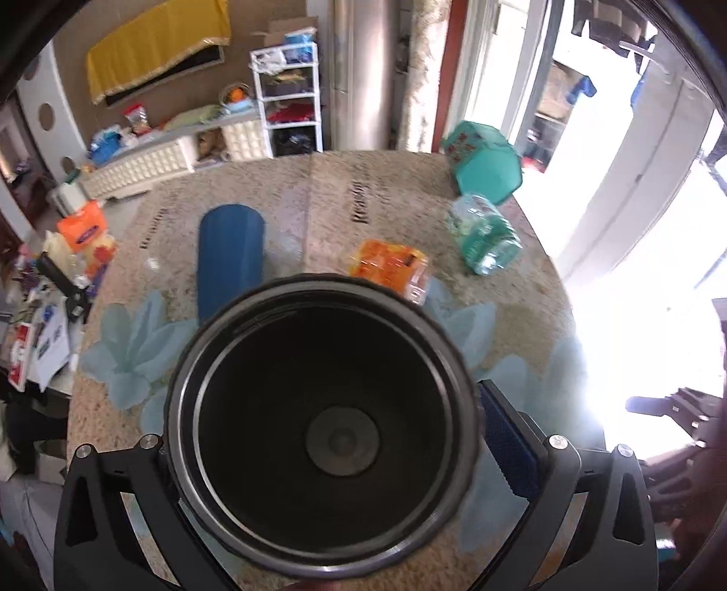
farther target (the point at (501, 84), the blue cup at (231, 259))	the point at (501, 84)
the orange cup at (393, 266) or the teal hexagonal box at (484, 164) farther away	the teal hexagonal box
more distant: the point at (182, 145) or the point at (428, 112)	the point at (182, 145)
